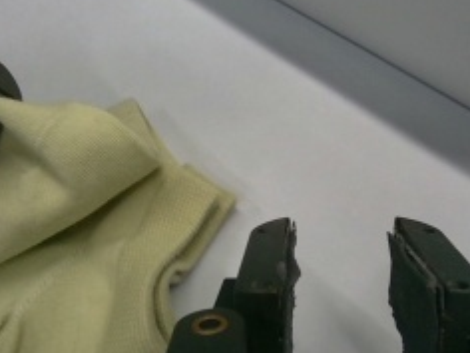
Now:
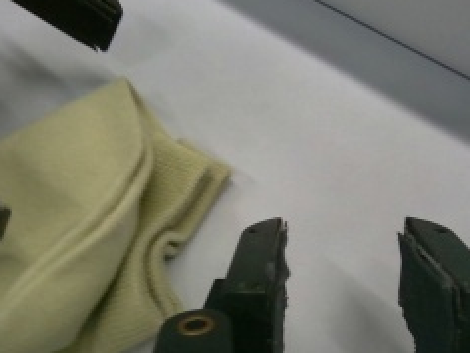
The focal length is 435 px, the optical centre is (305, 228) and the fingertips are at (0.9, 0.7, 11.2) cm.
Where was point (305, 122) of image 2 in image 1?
[310, 149]
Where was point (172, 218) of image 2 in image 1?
[179, 247]
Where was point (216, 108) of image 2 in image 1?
[222, 133]
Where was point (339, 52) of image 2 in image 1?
[344, 79]
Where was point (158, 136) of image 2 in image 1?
[166, 162]
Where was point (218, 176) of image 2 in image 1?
[223, 205]
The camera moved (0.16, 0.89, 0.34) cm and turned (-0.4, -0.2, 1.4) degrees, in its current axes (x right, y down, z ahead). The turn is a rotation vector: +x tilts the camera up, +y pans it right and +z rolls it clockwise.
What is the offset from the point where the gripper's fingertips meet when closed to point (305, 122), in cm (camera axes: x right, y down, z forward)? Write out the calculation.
Same point in image 1: (310, 149)
Lens distortion: small
Without the rotation = (310, 149) rotated by (0.4, 0.2, -1.4) degrees = (310, 146)
Disparity in y = 146 − 122 = 24 px
Pixels from centre = 146 − 228 = -82 px
Depth = (focal length × move down − pixels from centre × move ahead) ÷ disparity = (435 × 0.89 − (-82) × 0.34) ÷ 24 = (387.15 − (-27.88)) ÷ 24 = 415.03 ÷ 24 = 17.3 cm
Right of the camera = (x − centre x) × depth ÷ focal length = (305 − 305) × 17.3 ÷ 435 = 0.0 cm
Down from the camera = (y − centre y) × depth ÷ focal length = (122 − 228) × 17.3 ÷ 435 = -4.2 cm
Offset = (right, down, depth) − fingertips = (0.0, -4.2, 17.3) − (0.9, 0.7, 11.2) = (-0.9, -4.9, 6.1) cm
If I closed now, would that point be between the fingertips? no
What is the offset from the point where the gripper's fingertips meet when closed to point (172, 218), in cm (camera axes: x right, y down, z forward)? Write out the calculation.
Same point in image 1: (179, 247)
Lens distortion: small
Without the rotation = (179, 247) rotated by (0.4, 0.2, -1.4) degrees = (181, 247)
Disparity in y = 247 − 218 = 29 px
Pixels from centre = 247 − 228 = 19 px
Depth = (focal length × move down − pixels from centre × move ahead) ÷ disparity = (435 × 0.89 − 19 × 0.34) ÷ 29 = (387.15 − 6.46) ÷ 29 = 380.69 ÷ 29 = 13.1 cm
Right of the camera = (x − centre x) × depth ÷ focal length = (172 − 305) × 13.1 ÷ 435 = -4.0 cm
Down from the camera = (y − centre y) × depth ÷ focal length = (218 − 228) × 13.1 ÷ 435 = -0.3 cm
Offset = (right, down, depth) − fingertips = (-4.0, -0.3, 13.1) − (0.9, 0.7, 11.2) = (-4.9, -1.0, 1.9) cm
If I closed now, would that point be between the fingertips? no
